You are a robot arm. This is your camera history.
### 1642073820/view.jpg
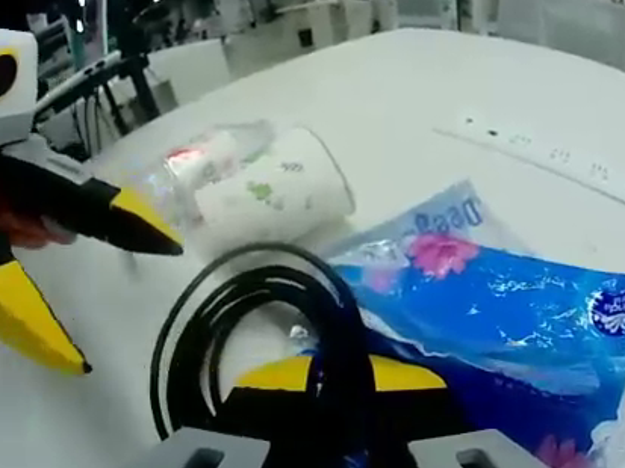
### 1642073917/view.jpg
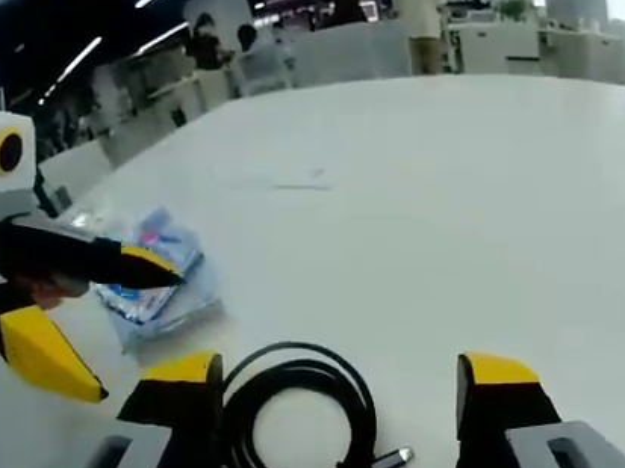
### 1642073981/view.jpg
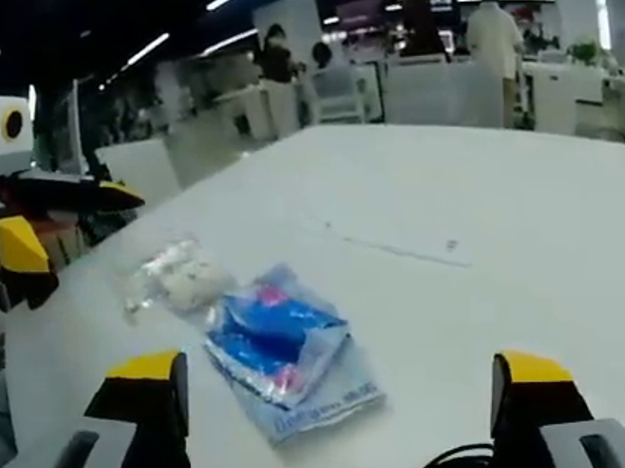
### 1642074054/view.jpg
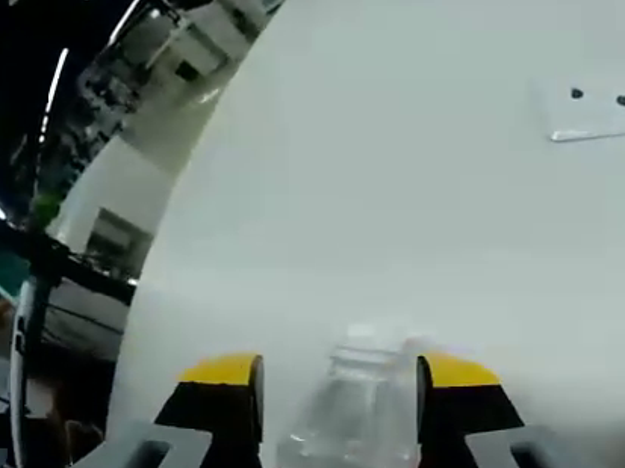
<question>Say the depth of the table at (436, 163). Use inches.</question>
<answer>I'd say 7.6 inches.</answer>
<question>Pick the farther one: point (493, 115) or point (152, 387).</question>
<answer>That would be point (152, 387).</answer>
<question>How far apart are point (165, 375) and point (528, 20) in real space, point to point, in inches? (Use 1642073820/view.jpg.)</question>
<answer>The distance is about 44.5 inches.</answer>
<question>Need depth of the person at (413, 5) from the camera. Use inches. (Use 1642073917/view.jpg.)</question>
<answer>77.0 inches or so.</answer>
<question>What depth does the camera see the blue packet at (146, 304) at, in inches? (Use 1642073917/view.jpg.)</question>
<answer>It's roughly 10.6 inches from the lens.</answer>
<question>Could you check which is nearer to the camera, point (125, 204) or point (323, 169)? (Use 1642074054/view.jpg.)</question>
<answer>Point (323, 169) sits closer.</answer>
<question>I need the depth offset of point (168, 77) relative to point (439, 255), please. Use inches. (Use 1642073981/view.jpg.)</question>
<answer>Roughly 165.6 inches.</answer>
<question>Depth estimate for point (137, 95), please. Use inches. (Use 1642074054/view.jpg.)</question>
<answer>Depth: 162.9 inches.</answer>
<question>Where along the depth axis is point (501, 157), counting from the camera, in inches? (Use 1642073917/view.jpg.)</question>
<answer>I'd estimate 13.6 inches.</answer>
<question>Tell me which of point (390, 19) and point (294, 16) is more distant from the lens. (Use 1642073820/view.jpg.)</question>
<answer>Point (294, 16) is the more distant one.</answer>
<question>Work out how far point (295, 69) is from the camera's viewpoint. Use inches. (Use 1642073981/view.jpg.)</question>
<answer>133.3 inches or so.</answer>
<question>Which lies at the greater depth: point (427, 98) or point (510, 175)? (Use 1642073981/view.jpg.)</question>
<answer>Point (427, 98), by depth.</answer>
